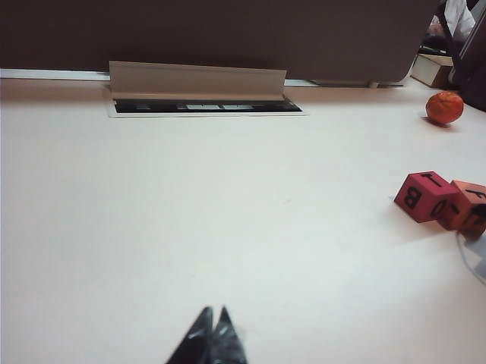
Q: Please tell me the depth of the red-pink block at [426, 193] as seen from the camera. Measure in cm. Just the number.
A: 46.7
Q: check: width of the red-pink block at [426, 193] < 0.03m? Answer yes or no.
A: no
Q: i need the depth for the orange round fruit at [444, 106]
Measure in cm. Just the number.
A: 78.7
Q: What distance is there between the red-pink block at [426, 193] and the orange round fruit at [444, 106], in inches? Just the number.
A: 16.7
